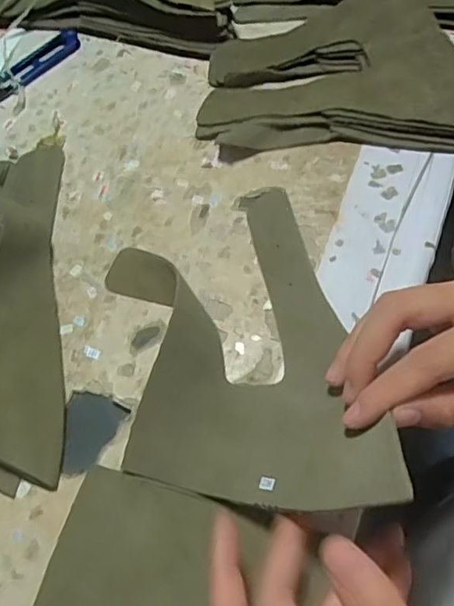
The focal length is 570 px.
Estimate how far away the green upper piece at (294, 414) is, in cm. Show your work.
Opposite edges: (270, 188), (270, 510)
True size ≈ 16.2 cm
Size in pixels = 510 − 188 = 322 px
Depth = focal length × true size / size in pixels = 570 × 16.2 / 322 = 28.7 cm
